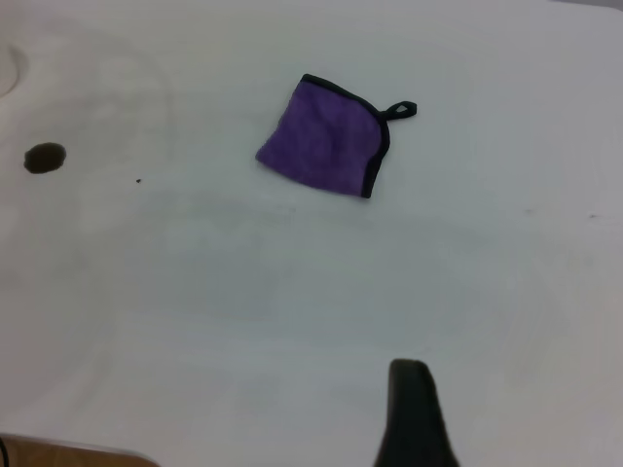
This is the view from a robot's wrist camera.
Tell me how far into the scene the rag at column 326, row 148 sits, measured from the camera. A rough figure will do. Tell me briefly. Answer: Close to 589 millimeters.
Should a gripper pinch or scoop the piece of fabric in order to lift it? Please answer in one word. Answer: Pinch
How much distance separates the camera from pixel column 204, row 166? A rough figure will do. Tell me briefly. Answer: About 588 millimeters from the camera.
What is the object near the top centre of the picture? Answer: It is a small purple cloth with black trim and a loop at one corner.
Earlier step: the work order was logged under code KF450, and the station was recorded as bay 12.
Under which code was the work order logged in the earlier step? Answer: The work order was logged under code KF450.
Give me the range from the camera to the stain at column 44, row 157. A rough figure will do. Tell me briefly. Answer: Depth: 592 millimeters.
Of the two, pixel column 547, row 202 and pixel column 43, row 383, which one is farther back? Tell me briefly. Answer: Pixel column 547, row 202 is further.
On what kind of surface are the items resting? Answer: A pale, marked tabletop
